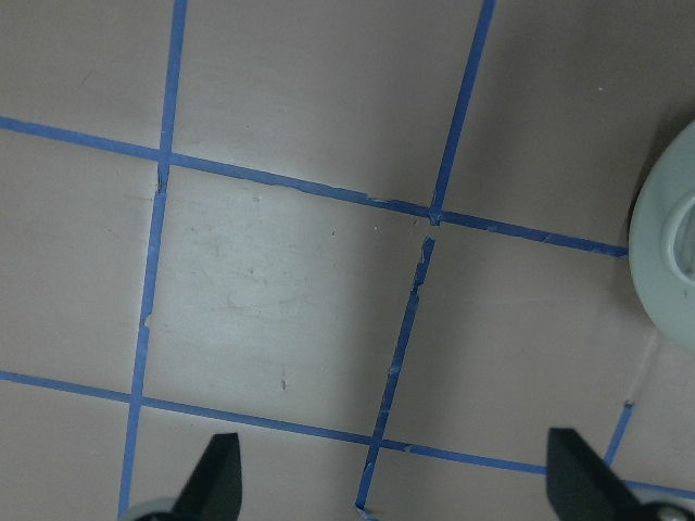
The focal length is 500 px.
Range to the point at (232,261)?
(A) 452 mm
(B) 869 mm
(A)
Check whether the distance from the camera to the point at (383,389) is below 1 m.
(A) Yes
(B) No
(A)
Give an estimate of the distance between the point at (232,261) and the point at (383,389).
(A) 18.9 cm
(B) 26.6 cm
(A)
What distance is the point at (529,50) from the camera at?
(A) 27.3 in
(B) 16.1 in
(B)
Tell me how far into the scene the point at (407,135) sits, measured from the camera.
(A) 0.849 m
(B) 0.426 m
(B)
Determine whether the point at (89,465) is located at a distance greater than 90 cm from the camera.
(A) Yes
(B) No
(B)
